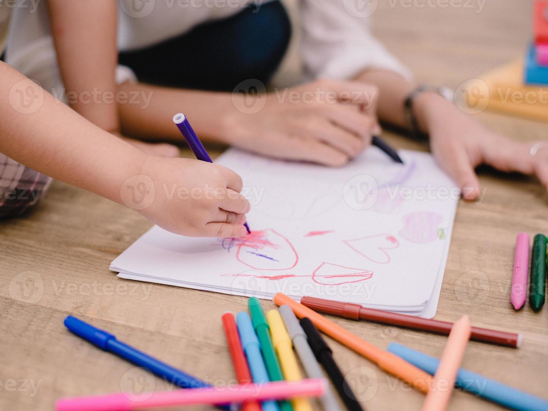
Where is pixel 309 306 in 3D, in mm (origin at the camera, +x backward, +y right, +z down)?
(-347, 26, 73)

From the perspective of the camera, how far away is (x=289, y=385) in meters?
0.26

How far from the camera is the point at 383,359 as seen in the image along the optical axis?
0.30 metres

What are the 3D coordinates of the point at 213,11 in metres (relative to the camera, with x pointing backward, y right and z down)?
(-0.69, -0.09, -0.28)

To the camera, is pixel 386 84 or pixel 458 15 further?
pixel 458 15

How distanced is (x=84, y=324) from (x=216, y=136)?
12.6 inches

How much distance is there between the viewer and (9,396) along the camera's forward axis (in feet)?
0.96

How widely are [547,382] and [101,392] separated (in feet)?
0.90

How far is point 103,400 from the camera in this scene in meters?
0.26

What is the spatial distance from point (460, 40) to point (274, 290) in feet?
2.83

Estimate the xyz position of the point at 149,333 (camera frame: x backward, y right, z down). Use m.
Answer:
(-0.34, -0.09, 0.09)

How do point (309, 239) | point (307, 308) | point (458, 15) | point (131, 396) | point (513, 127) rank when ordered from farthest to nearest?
1. point (458, 15)
2. point (513, 127)
3. point (309, 239)
4. point (307, 308)
5. point (131, 396)

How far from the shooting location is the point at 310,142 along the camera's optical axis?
549 mm

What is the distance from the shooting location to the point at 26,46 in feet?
1.92

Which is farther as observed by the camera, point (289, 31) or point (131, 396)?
point (289, 31)

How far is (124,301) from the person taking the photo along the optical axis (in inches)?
14.3

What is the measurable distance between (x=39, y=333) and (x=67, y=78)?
1.08 ft

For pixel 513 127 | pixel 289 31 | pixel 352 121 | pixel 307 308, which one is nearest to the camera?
pixel 307 308

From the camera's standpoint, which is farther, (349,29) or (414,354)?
(349,29)

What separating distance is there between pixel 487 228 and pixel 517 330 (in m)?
0.14

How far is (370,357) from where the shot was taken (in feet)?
1.01

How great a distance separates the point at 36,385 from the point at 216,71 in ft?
1.91

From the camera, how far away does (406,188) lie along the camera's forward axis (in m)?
0.50
